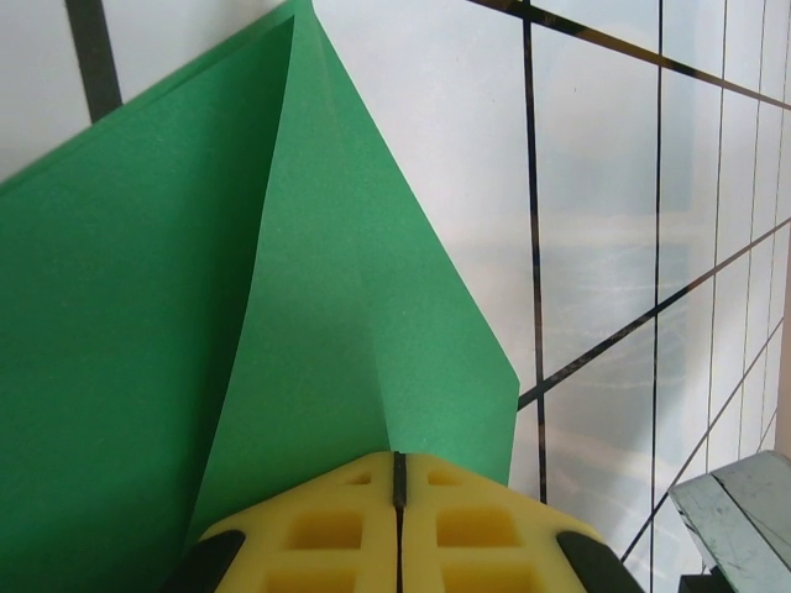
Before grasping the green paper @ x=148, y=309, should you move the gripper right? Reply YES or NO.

NO

